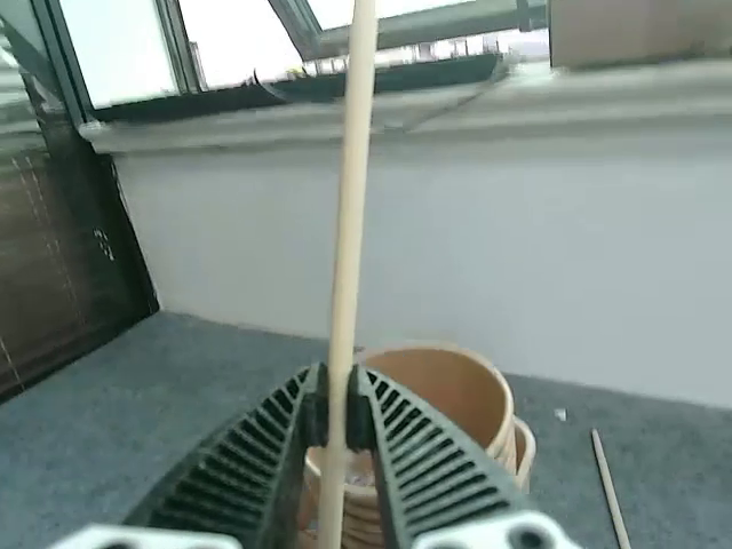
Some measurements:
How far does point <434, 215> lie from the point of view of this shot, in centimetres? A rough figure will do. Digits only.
46
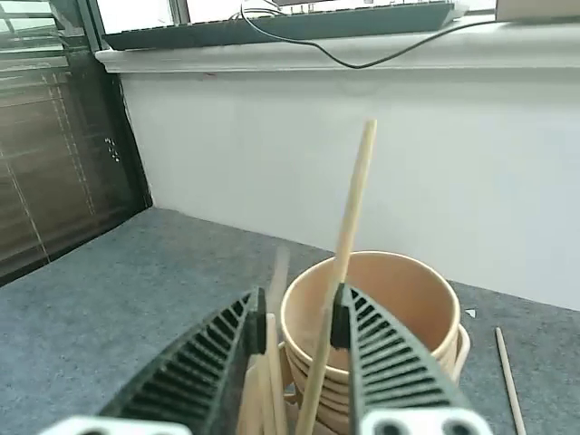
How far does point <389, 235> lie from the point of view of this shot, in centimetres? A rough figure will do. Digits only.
49
